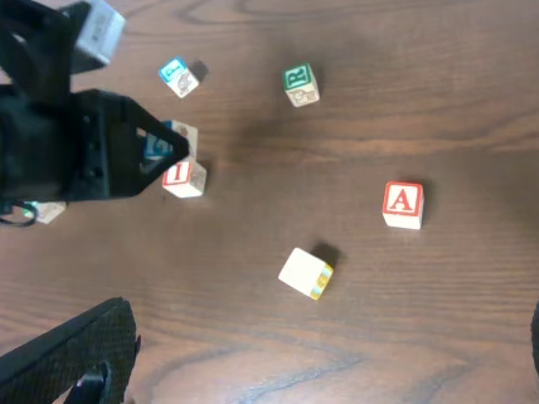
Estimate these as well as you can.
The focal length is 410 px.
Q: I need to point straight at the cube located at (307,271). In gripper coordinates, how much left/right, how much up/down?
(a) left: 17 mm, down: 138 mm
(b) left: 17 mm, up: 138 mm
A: a
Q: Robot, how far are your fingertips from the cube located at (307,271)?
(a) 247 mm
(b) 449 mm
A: a
